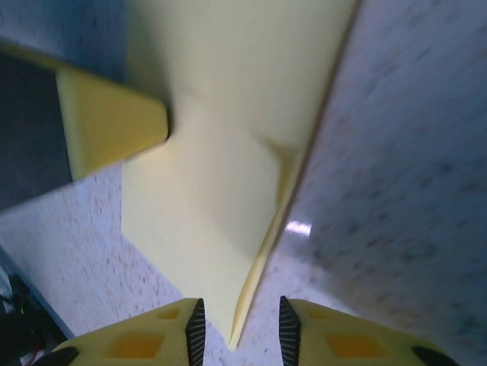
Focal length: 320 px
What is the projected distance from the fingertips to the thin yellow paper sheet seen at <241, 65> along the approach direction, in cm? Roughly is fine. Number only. 4
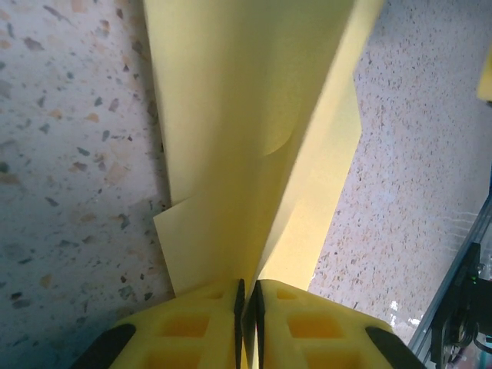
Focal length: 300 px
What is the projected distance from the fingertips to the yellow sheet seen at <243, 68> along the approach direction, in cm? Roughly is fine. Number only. 3
